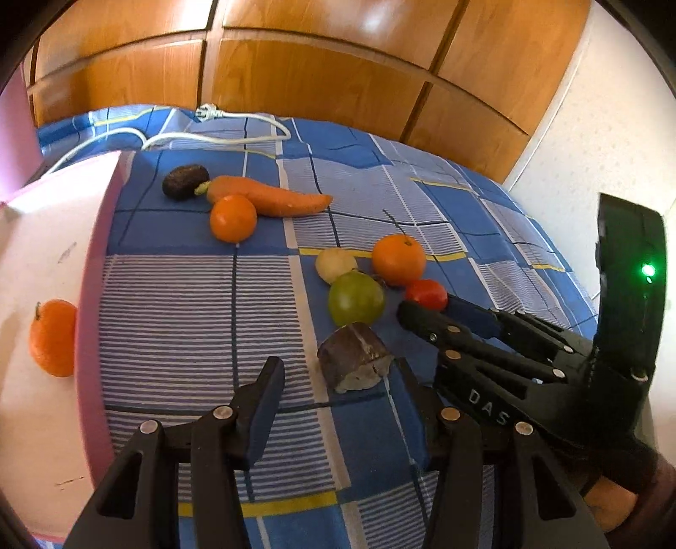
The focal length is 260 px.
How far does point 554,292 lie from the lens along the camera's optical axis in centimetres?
28.2

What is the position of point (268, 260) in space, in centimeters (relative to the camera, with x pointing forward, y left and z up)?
(17.2, 4.6, 2.3)

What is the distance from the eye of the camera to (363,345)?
0.387 feet

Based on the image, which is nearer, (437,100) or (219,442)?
(219,442)

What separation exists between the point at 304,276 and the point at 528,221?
0.52 metres

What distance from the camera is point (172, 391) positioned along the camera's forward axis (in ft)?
0.33

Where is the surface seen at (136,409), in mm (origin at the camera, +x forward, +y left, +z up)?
(87, 95, -55)

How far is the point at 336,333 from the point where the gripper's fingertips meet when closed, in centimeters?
1.7

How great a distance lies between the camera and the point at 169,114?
255mm

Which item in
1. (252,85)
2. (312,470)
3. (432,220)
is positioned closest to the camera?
(312,470)

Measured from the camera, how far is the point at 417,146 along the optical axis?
0.47 m

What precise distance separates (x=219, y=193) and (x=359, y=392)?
16.9 centimetres

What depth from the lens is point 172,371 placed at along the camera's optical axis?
0.11 meters

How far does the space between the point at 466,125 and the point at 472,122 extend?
2.1 centimetres

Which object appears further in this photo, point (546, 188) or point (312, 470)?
point (546, 188)

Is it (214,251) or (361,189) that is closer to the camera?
(214,251)

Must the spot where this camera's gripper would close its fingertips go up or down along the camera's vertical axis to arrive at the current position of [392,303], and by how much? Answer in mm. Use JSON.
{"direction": "up", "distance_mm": 29}

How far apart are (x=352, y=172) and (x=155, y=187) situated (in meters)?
0.21

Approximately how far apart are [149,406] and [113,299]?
0.240 ft

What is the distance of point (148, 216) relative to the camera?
16.2 cm

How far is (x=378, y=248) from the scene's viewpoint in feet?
0.59

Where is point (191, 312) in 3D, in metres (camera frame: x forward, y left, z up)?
(0.131, 0.082, -0.010)

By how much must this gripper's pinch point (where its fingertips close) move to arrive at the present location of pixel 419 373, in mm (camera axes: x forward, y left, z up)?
(17, -51, -14)

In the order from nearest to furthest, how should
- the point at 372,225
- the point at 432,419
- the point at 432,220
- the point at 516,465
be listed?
the point at 516,465
the point at 432,419
the point at 372,225
the point at 432,220

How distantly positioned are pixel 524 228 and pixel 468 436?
48.0 cm

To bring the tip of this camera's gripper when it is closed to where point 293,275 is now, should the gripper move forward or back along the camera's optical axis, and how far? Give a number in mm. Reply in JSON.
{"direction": "forward", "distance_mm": 40}

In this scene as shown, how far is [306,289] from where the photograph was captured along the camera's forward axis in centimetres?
16.6
